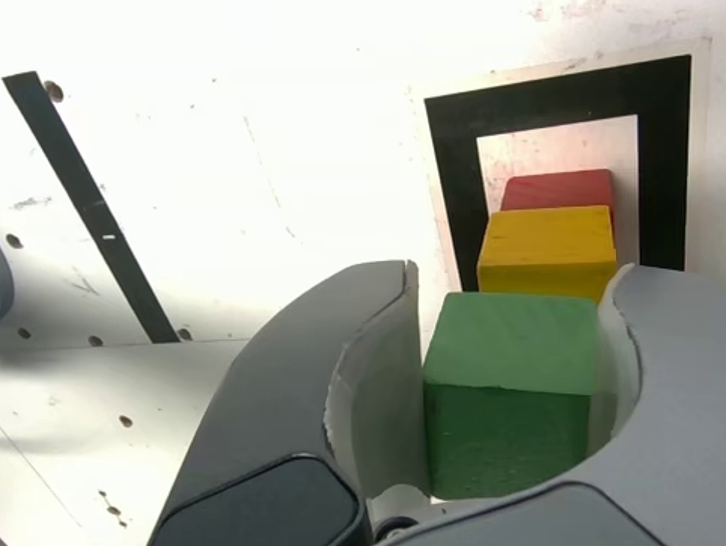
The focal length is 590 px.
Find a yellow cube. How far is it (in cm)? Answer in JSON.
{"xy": [546, 252], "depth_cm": 17.8}
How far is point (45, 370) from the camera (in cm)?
37.8
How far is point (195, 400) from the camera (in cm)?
36.4
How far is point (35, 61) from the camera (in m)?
0.256
